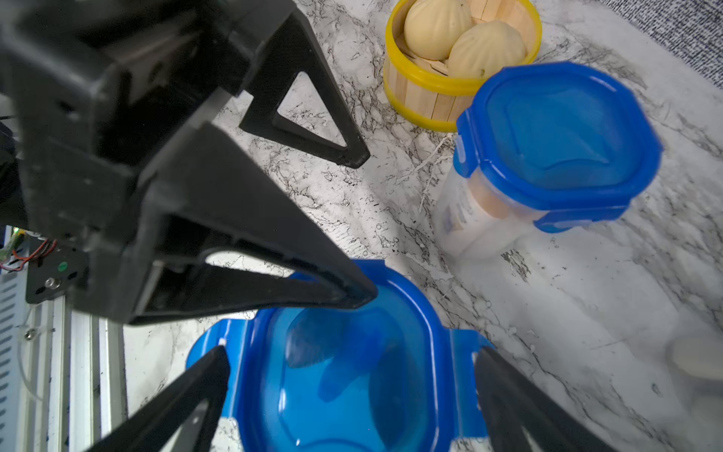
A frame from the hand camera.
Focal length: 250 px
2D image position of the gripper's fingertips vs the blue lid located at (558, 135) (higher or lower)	lower
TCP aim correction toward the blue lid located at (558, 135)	103 mm to the right / 66 mm up
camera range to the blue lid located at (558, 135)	128 mm
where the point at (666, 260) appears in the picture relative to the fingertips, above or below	above
